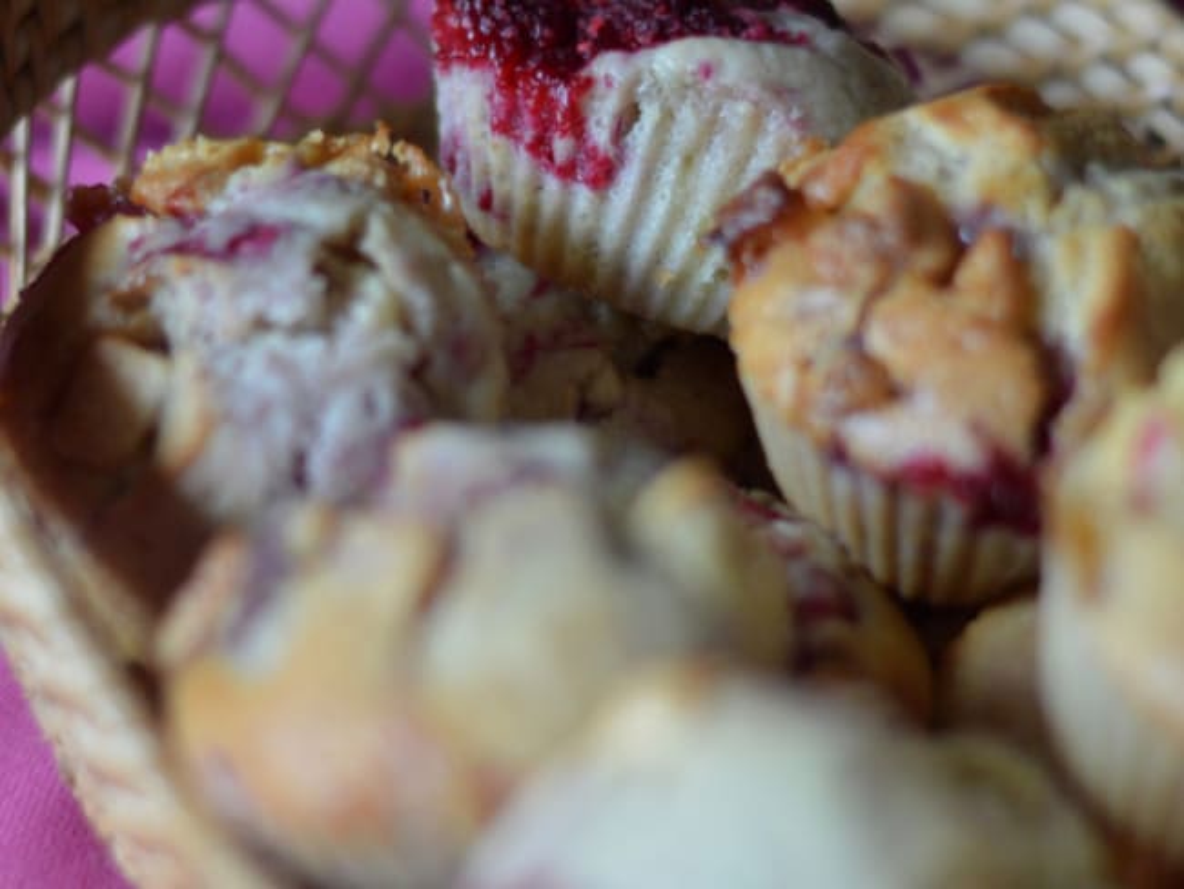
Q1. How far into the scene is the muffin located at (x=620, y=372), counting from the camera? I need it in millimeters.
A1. Around 327 mm.

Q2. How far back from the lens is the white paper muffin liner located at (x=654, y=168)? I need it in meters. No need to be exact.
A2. The depth is 0.32 m.

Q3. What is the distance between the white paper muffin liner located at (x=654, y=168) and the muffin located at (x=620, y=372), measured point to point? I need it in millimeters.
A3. Around 29 mm.

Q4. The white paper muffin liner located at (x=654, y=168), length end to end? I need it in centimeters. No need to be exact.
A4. 6 cm or so.

